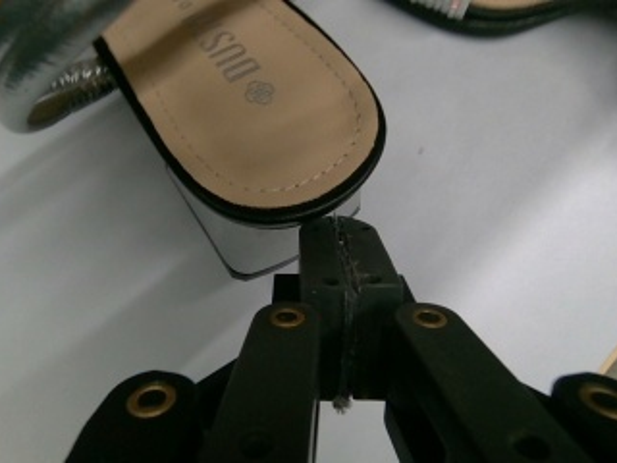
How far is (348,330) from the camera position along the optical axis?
0.081 m

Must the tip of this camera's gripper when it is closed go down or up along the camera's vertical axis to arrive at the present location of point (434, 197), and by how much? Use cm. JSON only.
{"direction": "up", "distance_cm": 2.2}

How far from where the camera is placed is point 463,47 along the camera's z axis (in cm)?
20.1

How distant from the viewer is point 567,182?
0.194 metres

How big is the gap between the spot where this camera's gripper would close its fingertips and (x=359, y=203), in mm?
66

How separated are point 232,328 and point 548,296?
133mm

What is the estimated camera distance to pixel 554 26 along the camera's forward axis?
0.213m

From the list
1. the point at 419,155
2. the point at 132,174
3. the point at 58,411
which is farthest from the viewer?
the point at 419,155

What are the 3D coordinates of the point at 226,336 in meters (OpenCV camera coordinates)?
(-0.031, 0.039, 0.155)

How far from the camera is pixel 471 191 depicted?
18.5 cm

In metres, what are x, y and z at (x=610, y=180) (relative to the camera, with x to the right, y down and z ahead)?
(0.142, -0.024, 0.198)

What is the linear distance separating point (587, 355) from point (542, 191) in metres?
0.072

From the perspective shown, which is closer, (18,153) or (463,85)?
(18,153)

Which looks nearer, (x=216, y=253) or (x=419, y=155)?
(x=216, y=253)

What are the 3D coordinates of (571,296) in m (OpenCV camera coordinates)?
(0.113, 0.028, 0.182)

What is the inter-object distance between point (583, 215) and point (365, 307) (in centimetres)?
16.1

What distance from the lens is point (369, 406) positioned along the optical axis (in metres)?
0.157

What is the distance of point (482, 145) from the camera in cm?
19.1

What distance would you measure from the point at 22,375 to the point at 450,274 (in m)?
0.164

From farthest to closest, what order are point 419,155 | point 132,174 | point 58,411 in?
point 419,155, point 132,174, point 58,411

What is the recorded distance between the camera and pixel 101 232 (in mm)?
156

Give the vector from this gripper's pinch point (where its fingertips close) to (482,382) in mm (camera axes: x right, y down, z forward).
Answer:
(18, 14, -54)

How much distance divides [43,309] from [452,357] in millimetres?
143

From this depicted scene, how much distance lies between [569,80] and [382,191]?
0.384 feet

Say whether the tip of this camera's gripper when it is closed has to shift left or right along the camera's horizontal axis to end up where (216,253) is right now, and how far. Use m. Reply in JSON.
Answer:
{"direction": "left", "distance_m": 0.042}

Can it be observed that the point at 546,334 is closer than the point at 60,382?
No

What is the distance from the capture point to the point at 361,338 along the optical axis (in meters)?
0.081
